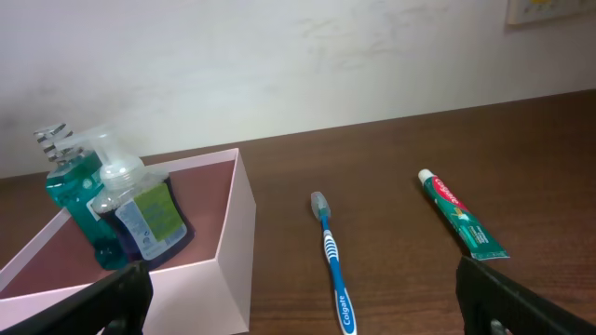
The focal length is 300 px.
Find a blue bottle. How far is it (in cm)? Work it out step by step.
Location: (73, 181)
Endpoints: (59, 123), (97, 261)
Span in pixels = sqrt((97 - 59)^2 + (261 - 123)^2) = 143 px
Real span: about 16.0 cm
Depth = focal length * real span / span in pixels = 300 * 16.0 / 143 = 33.6 cm
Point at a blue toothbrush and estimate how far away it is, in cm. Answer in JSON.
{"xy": [321, 209], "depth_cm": 36.8}
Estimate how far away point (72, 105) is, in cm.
62.7
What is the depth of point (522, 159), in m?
0.409
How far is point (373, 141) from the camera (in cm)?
53.0
